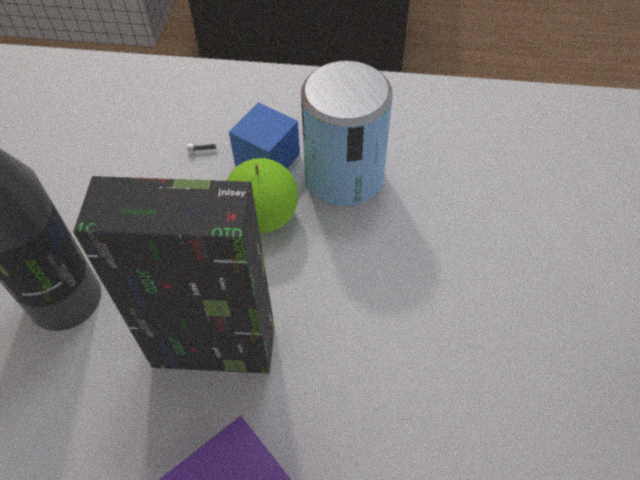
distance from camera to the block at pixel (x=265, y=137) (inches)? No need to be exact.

22 inches

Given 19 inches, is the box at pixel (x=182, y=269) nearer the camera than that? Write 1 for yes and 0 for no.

1

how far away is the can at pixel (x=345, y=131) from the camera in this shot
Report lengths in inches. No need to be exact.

19 inches

